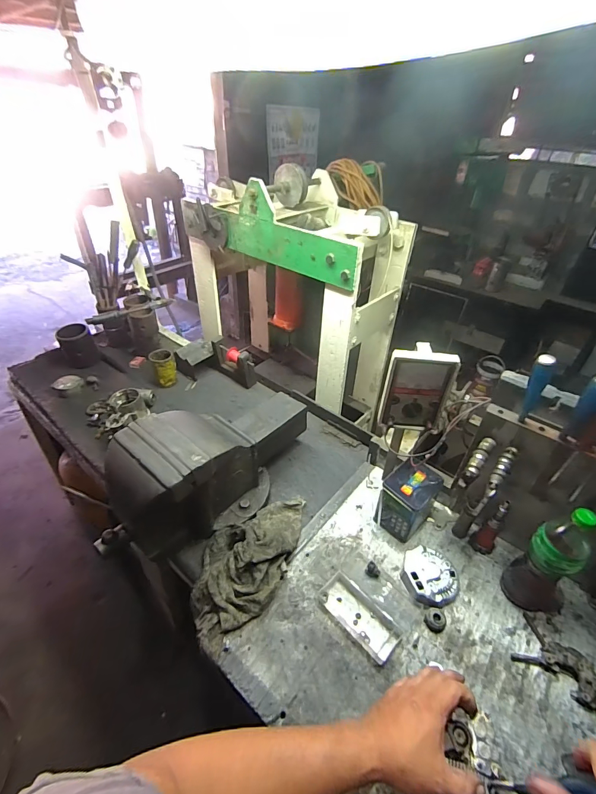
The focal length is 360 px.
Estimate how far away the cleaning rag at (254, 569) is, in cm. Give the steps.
Edge pixels: (283, 502), (213, 659)
Physical size ≈ 36.7 cm
Size in pixels = √((283 - 213)² + (659 - 502)²) = 172 px
Depth = focal length · physical size / size in pixels = 360 · 36.7 / 172 = 76.8 cm
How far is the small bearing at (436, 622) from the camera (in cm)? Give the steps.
Edge pixels: (435, 608), (435, 633)
Physical size ≈ 4.9 cm
Size in pixels = 633 - 608 = 25 px
Depth = focal length · physical size / size in pixels = 360 · 4.9 / 25 = 70.6 cm
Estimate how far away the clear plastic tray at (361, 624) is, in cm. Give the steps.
Edge pixels: (327, 584), (394, 651)
Physical size ≈ 18.2 cm
Size in pixels = √((394 - 327)² + (651 - 584)²) = 95 px
Depth = focal length · physical size / size in pixels = 360 · 18.2 / 95 = 69.0 cm
